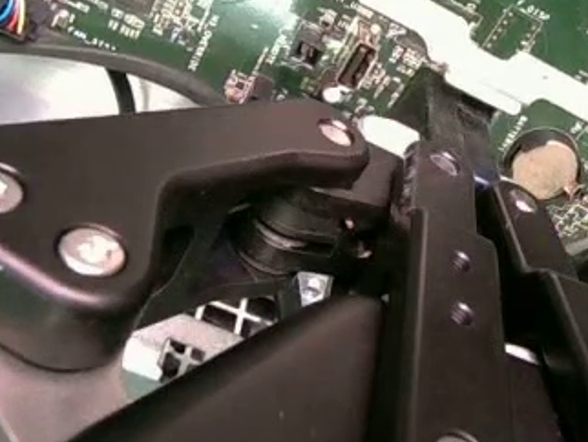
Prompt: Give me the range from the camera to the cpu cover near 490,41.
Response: Approximately 187 mm

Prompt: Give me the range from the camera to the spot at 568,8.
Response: Approximately 179 mm

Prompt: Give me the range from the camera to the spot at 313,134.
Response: Approximately 111 mm

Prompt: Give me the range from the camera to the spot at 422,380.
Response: Approximately 71 mm

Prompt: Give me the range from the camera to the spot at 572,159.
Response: Approximately 199 mm

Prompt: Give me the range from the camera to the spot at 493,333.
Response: Approximately 83 mm

